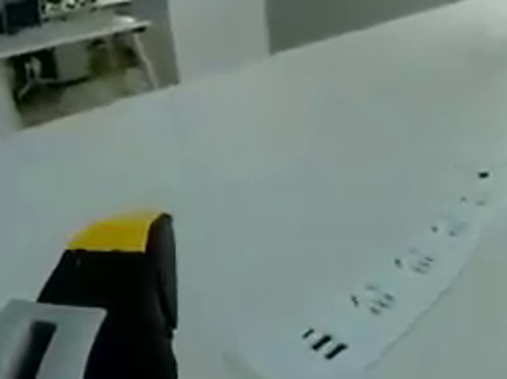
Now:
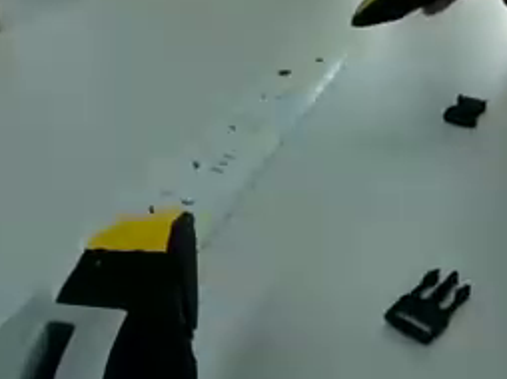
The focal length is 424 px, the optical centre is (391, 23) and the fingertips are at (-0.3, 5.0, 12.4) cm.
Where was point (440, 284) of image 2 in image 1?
out of view
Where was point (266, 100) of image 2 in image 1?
[467, 204]
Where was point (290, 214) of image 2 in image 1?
[480, 319]
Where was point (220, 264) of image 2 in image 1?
[410, 359]
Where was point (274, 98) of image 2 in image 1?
[476, 203]
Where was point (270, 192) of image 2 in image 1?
[465, 297]
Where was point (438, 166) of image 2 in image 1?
out of view
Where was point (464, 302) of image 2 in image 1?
out of view
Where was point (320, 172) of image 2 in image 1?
out of view
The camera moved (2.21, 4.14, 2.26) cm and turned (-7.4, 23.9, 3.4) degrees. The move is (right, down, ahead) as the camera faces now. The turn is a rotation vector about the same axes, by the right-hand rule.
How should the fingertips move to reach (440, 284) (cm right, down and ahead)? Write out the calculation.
Match in image 1: out of view, so can't triangulate
Depth: about 14.1 cm
Right of the camera: about 1.9 cm
Down from the camera: about 10.1 cm
From the fingertips = (right, down, depth) - fingertips = (1.9, 10.1, 14.1) - (-0.3, 5.0, 12.4) = (2.2, 5.1, 1.7) cm
Between the fingers? no
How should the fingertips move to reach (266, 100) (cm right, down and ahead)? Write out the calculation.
Match in image 1: (467, 204)
Lens distortion: too large to triangulate
Depth: about 29.3 cm
Right of the camera: about -9.0 cm
Down from the camera: about 5.6 cm
From the fingertips = (right, down, depth) - fingertips = (-9.0, 5.6, 29.3) - (-0.3, 5.0, 12.4) = (-8.7, 0.6, 16.9) cm
Between the fingers? no
